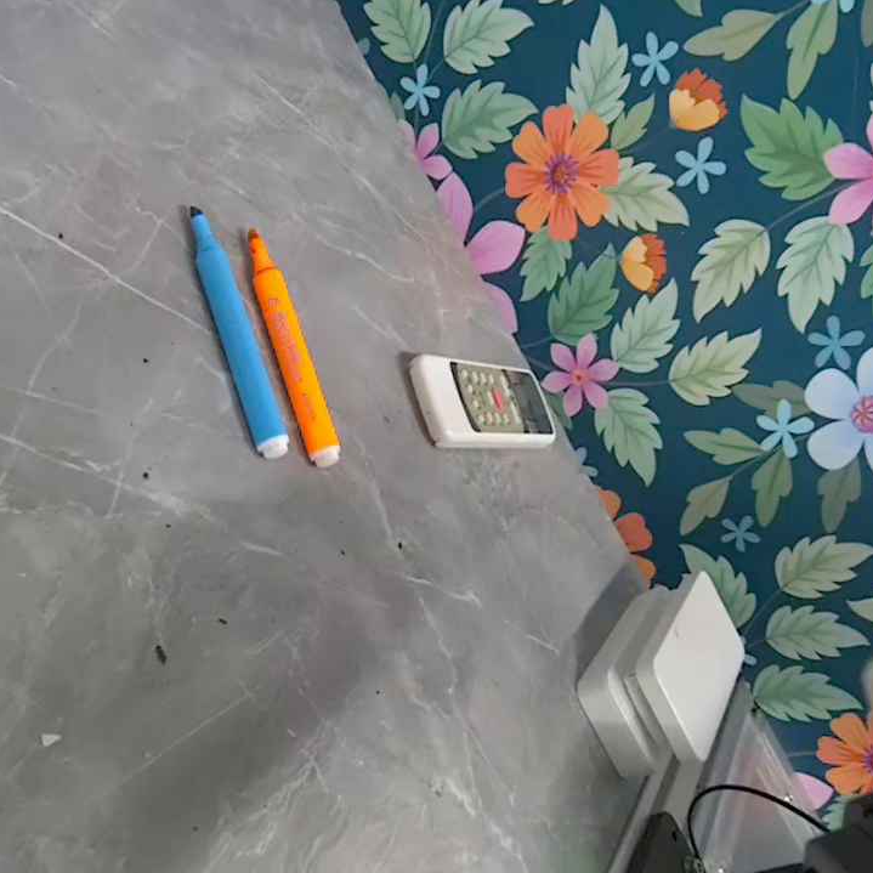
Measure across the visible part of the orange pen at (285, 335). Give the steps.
Actual size ≈ 12.2 cm
Edges: (251, 232), (329, 465)
Size in the image = √((329 - 251)² + (465 - 232)²) = 246 px
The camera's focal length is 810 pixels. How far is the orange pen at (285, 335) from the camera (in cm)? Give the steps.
Distance = focal length · actual size / size in the image = 810 · 12.2 / 246 = 40.2 cm
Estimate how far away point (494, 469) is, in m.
0.523
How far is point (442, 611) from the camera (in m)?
0.435
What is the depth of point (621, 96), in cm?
58.1
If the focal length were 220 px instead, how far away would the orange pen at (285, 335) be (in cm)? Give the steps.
Distance = focal length · actual size / size in the image = 220 · 12.2 / 246 = 10.9 cm
